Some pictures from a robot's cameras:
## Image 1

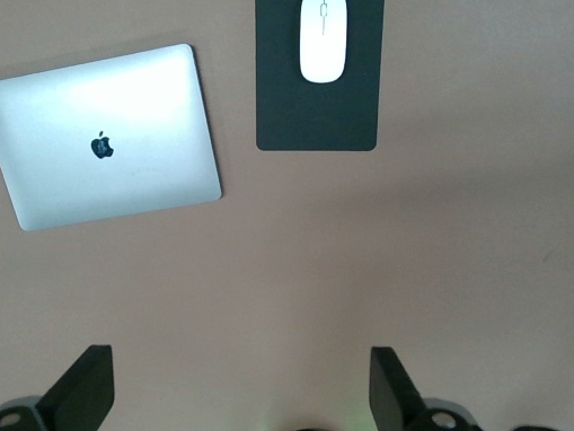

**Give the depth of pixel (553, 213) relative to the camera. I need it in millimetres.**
635

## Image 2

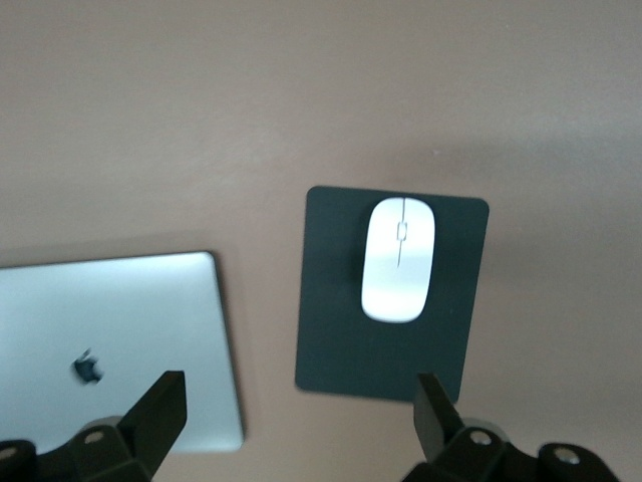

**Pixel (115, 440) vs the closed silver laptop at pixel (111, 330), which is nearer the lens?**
pixel (115, 440)

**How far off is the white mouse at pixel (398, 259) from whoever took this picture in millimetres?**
340

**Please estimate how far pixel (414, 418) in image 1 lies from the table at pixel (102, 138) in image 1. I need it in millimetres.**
579

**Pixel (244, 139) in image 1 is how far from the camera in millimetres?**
602

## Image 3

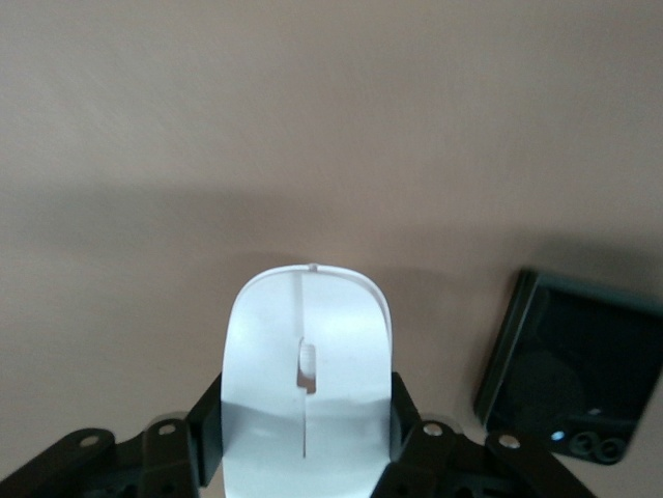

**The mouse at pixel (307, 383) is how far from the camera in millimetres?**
125

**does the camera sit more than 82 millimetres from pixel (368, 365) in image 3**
Yes

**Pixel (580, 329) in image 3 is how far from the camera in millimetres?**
176

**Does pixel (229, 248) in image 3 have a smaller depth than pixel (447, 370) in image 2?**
Yes

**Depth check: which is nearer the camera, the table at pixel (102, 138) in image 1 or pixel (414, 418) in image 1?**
pixel (414, 418) in image 1

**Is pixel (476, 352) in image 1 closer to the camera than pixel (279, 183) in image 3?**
No

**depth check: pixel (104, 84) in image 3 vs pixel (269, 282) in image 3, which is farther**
pixel (104, 84) in image 3

